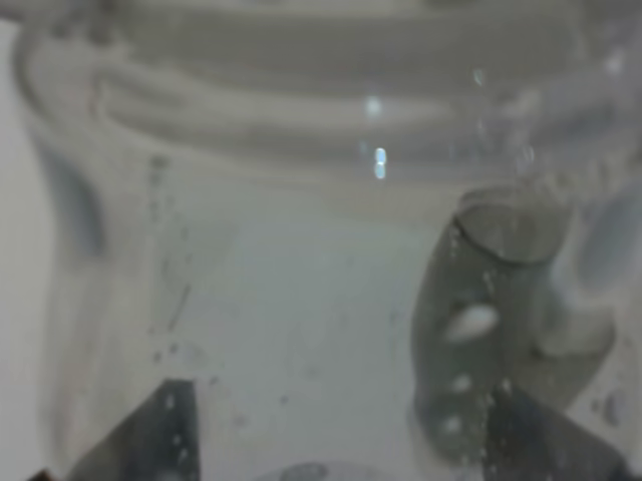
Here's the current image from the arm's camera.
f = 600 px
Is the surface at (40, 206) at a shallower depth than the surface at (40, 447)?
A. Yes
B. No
B
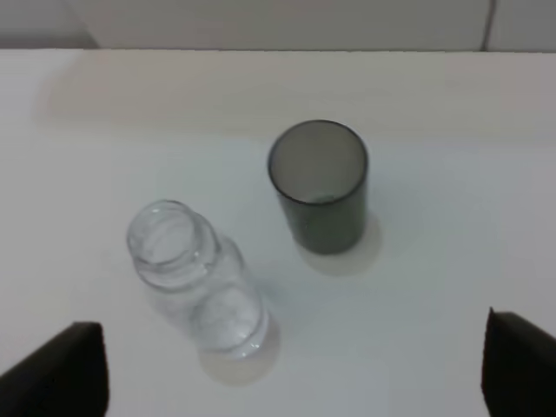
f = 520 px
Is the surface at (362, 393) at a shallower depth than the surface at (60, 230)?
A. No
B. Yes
B
